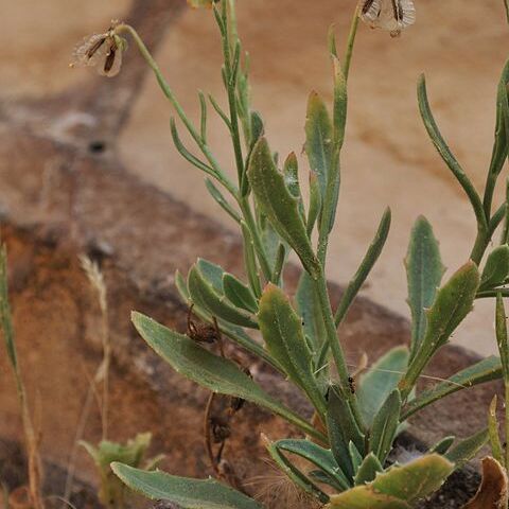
Let's figure out how wide the dried flower head at (102,52) is.
Approximately 1.3 centimeters.

What's the real length of the green leaf at (210,368), longest dimension?
Approximately 5.1 centimeters.

